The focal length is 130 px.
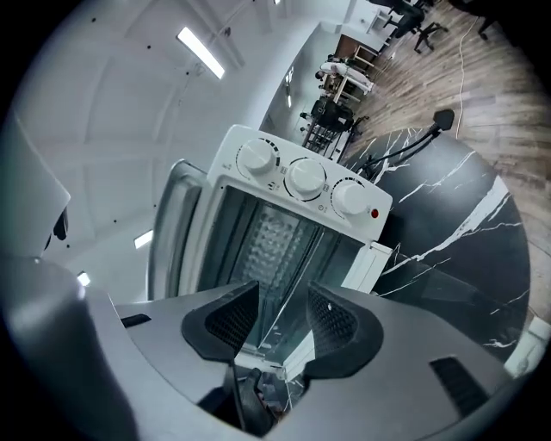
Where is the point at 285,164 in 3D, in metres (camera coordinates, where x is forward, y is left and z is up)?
(0.135, -0.005, 0.060)

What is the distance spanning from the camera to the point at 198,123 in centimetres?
230.3

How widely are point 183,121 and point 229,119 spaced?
1.073m

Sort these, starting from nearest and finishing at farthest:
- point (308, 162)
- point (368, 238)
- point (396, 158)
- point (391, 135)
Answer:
point (308, 162), point (368, 238), point (396, 158), point (391, 135)

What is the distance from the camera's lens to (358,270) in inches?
5.94

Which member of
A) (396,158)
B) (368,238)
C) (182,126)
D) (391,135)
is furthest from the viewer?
(182,126)

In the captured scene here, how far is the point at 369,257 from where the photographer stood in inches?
5.66

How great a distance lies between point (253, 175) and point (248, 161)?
0.017m

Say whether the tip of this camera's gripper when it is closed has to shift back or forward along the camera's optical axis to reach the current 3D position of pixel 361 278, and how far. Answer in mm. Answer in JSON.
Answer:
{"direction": "forward", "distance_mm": 34}

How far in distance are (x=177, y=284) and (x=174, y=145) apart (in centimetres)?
359.2

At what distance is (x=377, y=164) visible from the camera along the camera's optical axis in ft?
0.811

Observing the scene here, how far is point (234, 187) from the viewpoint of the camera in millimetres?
147

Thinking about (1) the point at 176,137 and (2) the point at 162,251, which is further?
(1) the point at 176,137

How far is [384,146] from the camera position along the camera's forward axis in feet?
0.789

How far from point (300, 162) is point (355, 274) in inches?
6.09

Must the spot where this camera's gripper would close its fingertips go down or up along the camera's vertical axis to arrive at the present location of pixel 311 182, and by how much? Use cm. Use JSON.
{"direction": "up", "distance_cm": 9.0}

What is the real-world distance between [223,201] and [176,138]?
11.647 ft

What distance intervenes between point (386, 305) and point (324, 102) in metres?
2.758

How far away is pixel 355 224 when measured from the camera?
14.6 centimetres

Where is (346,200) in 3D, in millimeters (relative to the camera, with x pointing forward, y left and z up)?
(126, -67, 20)

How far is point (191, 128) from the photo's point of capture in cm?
228.4

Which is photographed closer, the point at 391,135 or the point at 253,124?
the point at 391,135

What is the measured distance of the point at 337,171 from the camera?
0.138m

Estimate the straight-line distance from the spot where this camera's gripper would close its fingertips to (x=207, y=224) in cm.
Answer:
10.7

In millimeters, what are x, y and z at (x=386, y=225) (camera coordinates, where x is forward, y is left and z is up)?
(168, -163, -9)

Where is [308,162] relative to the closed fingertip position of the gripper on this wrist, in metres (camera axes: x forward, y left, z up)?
(0.014, -0.034, 0.109)

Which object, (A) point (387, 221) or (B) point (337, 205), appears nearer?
(B) point (337, 205)
